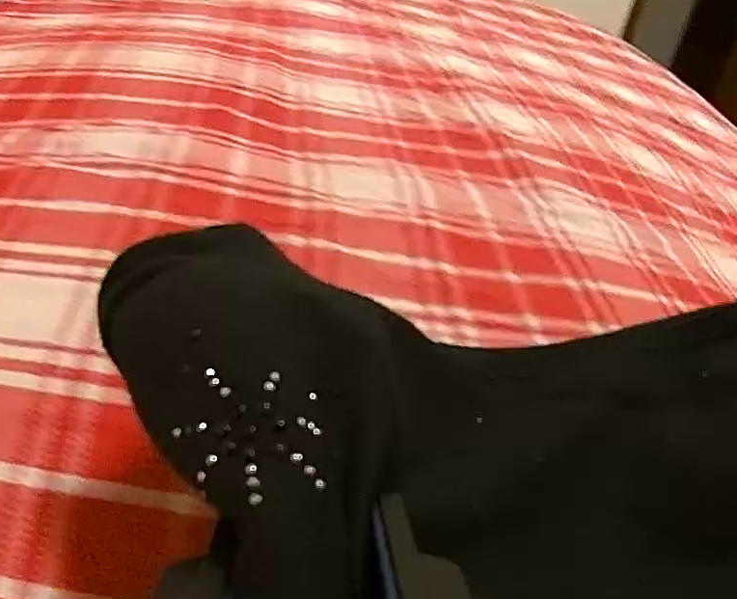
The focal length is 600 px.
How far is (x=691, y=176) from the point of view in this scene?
0.597 metres

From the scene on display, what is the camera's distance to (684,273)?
0.404 m

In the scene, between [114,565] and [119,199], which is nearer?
[114,565]

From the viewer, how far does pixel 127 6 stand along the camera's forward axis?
64.2 centimetres

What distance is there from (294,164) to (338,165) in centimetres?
3.2

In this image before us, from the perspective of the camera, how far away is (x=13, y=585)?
0.469ft

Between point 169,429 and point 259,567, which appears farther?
point 169,429

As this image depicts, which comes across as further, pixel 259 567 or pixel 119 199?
pixel 119 199

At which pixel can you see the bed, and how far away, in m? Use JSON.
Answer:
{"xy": [40, 189], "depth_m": 0.301}

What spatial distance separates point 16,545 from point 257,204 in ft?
0.766

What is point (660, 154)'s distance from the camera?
615 millimetres

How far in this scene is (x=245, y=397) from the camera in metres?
0.106

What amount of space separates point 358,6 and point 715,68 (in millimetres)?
3522

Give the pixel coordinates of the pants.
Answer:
[618, 456]

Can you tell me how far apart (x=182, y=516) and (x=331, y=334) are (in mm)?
101

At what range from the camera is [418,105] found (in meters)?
0.537

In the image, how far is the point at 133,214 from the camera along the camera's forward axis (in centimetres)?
30.1

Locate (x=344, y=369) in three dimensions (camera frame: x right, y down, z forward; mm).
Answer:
(-5, 14, 117)

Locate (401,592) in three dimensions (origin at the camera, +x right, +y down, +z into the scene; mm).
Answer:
(6, 44, 81)
